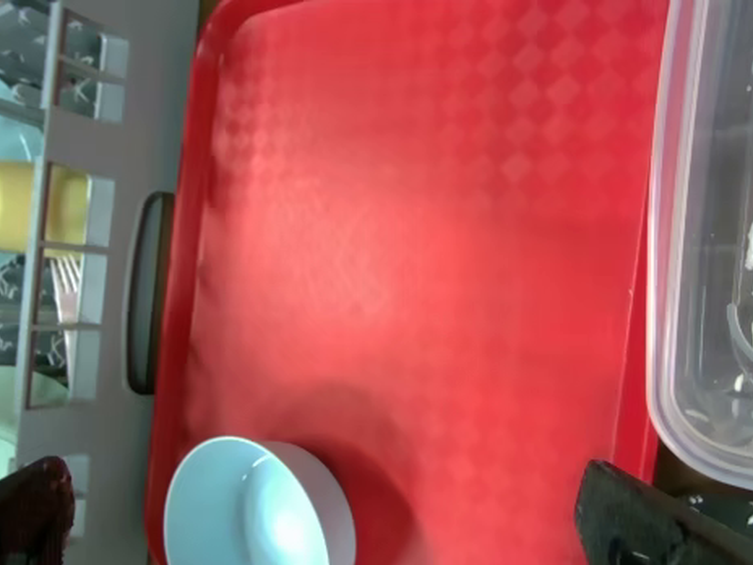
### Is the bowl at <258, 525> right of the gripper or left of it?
Left

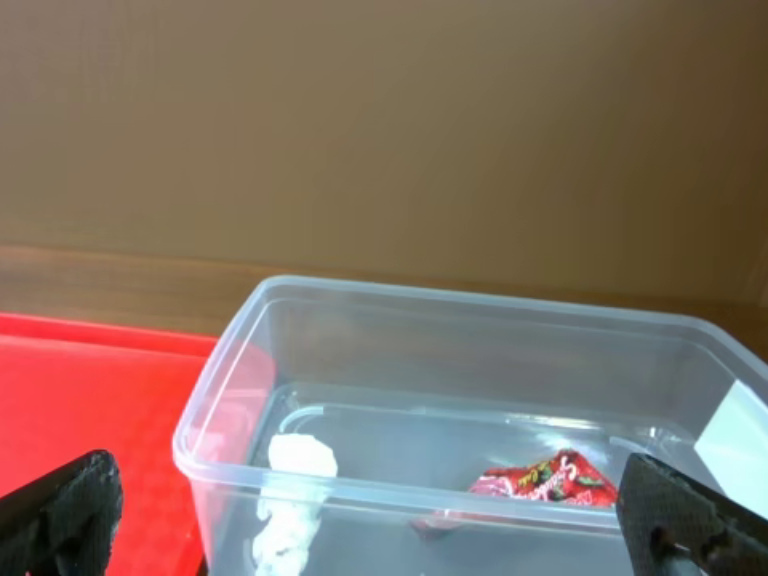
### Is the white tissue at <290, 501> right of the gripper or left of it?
Left

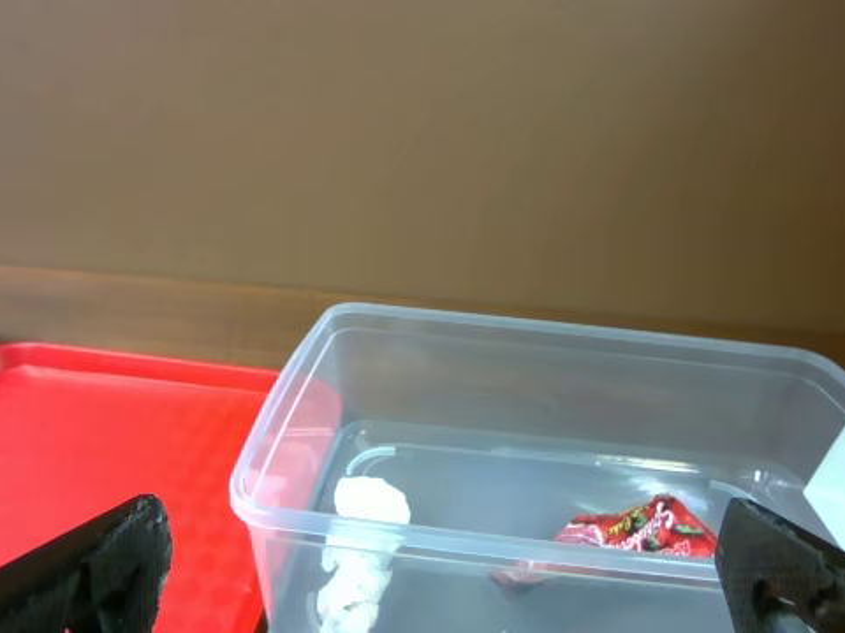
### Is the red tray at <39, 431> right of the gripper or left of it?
Left

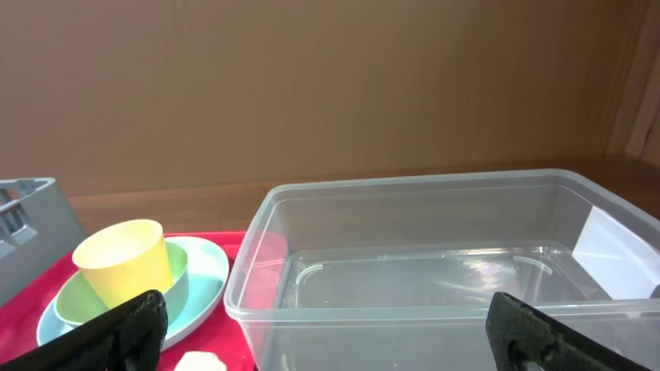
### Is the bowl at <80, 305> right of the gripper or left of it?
Left

